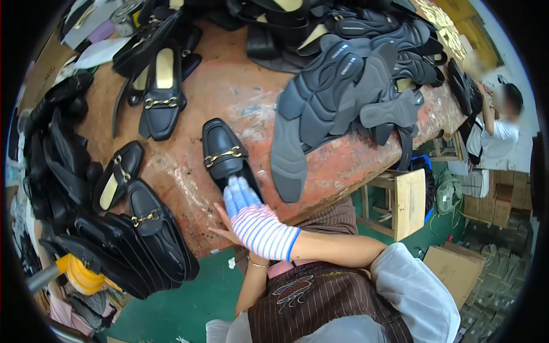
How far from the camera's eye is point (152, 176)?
1.154 ft

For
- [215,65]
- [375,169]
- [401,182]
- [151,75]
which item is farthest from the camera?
[401,182]

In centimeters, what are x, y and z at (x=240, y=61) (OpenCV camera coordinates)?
(-8.4, -27.7, 35.2)

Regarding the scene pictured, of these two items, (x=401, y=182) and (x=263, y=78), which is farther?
(x=401, y=182)

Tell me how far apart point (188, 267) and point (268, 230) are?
0.216 metres

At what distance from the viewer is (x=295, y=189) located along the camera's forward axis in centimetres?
38.6

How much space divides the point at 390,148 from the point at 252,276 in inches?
19.34

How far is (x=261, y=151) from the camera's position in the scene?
37.7 centimetres

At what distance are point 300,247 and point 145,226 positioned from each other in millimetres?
309

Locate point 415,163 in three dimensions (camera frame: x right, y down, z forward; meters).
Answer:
(1.010, -0.092, 0.970)

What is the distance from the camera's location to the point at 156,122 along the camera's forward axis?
0.292m

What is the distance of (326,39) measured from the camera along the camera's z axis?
11.87 inches

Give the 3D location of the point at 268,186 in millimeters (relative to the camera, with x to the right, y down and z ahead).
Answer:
(-15, 20, 383)

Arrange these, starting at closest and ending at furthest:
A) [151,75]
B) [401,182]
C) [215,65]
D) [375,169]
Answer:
[151,75]
[215,65]
[375,169]
[401,182]

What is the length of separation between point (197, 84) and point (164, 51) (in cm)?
13.5

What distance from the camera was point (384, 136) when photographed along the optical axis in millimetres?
376

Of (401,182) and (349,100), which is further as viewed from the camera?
(401,182)

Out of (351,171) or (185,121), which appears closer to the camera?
(185,121)

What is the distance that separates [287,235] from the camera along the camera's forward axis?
0.864 ft

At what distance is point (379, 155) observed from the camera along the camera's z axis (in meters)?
0.409

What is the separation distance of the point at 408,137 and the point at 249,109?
0.452m

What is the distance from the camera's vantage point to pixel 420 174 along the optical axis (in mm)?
665

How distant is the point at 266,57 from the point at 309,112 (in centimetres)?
16.6
